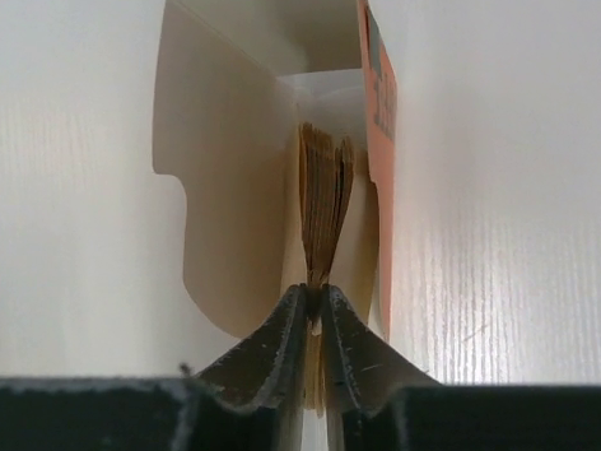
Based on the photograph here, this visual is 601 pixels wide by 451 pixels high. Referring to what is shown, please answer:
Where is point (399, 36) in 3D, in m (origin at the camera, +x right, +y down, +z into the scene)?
(0.048, -0.093, 0.244)

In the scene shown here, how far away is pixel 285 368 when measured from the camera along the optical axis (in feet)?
0.29

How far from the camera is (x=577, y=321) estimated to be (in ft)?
0.78

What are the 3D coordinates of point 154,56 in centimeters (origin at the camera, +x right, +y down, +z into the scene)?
(-7.6, -8.8, 26.5)

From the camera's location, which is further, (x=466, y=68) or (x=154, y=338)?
(x=154, y=338)

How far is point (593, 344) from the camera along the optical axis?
0.775 ft

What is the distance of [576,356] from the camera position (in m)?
0.24

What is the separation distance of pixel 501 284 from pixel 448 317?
30 millimetres

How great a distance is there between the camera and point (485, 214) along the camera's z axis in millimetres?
242

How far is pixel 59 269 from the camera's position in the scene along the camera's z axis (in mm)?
279

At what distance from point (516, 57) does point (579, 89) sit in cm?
3.4

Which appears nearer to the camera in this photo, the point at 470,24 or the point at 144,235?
the point at 470,24

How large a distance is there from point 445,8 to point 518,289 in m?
0.14

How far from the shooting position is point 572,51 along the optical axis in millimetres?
232

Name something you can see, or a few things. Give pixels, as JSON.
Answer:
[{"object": "filter", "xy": [325, 198]}]

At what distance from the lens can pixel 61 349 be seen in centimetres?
28.1

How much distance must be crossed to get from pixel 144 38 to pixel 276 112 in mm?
89

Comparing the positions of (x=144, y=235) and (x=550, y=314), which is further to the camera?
(x=144, y=235)
